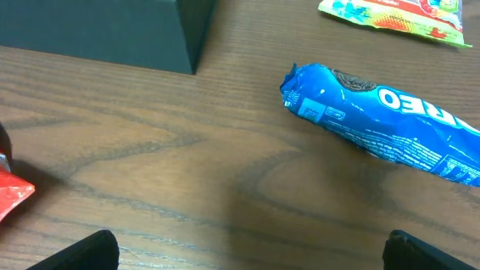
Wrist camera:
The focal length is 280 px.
Laterally, the Oreo pack at 404,127 lies away from the gripper tips by eleven centimetres right.
The range from the camera to the Oreo pack at 404,127 is nineteen centimetres.
